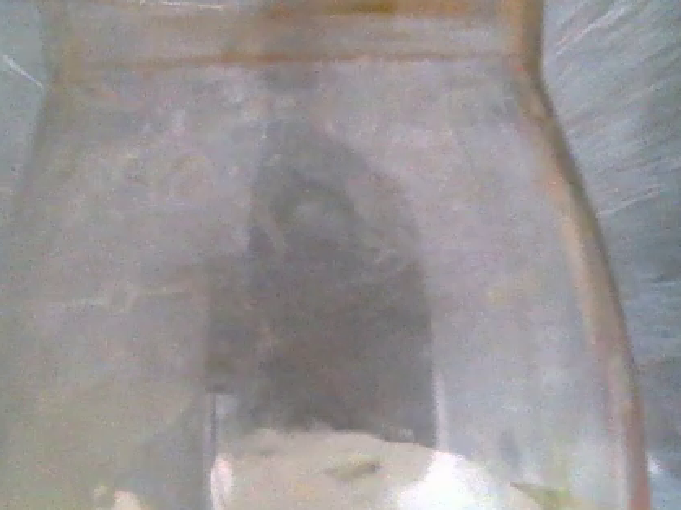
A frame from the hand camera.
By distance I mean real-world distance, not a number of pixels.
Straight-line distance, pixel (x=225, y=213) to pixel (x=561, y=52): 7 centimeters.
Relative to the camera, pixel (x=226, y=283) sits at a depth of 12 centimeters.
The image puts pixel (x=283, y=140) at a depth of 13 centimeters.
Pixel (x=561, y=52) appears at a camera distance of 12 centimeters.
